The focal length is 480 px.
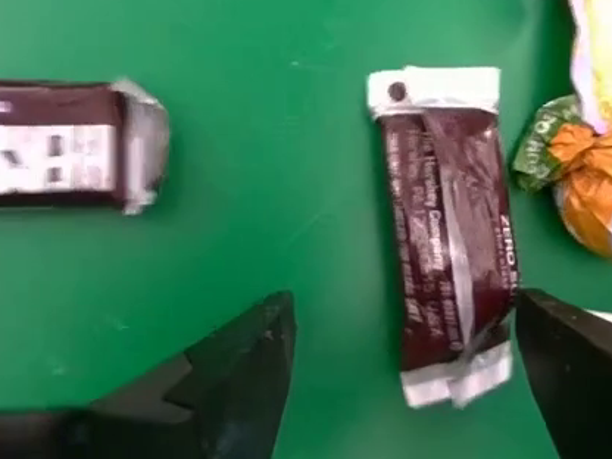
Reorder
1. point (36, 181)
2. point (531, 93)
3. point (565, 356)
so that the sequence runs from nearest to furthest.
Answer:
1. point (565, 356)
2. point (36, 181)
3. point (531, 93)

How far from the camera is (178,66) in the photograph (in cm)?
11.6

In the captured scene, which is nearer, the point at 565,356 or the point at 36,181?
the point at 565,356

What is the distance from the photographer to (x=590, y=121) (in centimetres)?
11.2

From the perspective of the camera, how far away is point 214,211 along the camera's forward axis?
0.376 ft

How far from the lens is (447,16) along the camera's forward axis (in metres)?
0.122

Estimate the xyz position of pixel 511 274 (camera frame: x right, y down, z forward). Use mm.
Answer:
(50, 11, 111)

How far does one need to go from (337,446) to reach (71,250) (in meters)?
0.076

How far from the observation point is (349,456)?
0.113 metres

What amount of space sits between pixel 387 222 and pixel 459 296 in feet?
0.082

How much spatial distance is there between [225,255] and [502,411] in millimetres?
80

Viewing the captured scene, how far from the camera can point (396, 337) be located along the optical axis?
116 mm

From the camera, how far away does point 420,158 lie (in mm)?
113

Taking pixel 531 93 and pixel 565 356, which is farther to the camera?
pixel 531 93

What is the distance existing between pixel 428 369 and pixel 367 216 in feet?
0.131

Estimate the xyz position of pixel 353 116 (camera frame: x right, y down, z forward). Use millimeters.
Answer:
(12, -28, 119)

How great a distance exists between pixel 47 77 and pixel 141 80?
0.79 inches

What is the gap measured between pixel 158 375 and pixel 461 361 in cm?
7.2

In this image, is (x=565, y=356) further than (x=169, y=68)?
No

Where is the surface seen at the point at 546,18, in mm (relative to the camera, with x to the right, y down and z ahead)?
(66, -58, 125)

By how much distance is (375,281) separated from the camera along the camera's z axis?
117 millimetres

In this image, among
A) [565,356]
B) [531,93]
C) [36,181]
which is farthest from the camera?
[531,93]

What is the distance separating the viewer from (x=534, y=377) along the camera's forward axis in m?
0.092
